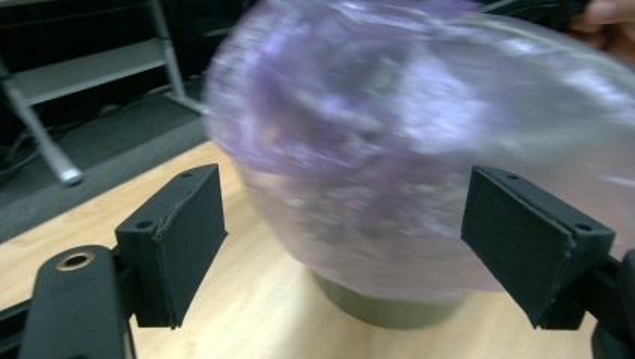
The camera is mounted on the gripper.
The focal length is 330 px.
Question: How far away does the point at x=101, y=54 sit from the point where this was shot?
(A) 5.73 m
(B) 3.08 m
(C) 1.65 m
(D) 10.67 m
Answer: (C)

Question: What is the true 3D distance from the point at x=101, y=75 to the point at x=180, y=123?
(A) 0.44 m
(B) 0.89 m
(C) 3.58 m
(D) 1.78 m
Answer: (A)

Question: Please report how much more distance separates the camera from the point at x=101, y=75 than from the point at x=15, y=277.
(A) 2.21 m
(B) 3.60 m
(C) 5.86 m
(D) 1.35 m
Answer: (D)

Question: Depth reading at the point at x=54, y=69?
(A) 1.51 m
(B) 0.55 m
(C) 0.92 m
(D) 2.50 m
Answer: (A)

